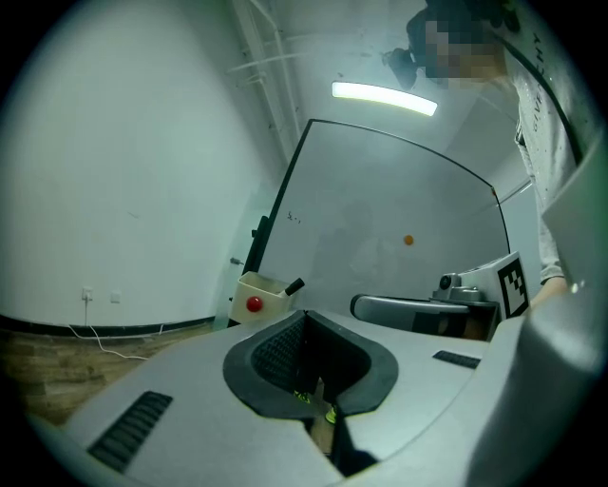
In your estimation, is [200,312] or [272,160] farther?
[272,160]

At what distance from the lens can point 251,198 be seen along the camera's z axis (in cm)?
237.3

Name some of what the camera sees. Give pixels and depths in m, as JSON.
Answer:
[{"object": "marker", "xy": [293, 284], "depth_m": 0.284}]

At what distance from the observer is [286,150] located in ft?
8.58

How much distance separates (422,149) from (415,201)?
1.277 feet

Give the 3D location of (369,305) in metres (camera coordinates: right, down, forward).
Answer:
(0.058, 0.056, 0.116)

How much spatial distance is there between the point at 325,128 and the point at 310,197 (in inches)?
16.41

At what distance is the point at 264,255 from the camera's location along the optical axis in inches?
16.23

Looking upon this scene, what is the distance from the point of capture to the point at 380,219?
434mm

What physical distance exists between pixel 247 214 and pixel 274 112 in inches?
70.44

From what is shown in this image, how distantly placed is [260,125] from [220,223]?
1823mm

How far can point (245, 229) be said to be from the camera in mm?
2391

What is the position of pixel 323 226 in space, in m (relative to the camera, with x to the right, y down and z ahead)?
(0.059, -0.048, 0.431)

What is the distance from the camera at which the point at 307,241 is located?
1.377 feet

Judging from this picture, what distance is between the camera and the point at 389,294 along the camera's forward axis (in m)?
0.37

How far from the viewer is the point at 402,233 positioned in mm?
418

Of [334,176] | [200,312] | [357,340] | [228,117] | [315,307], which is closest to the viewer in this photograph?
[357,340]

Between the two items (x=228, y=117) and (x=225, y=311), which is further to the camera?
(x=225, y=311)
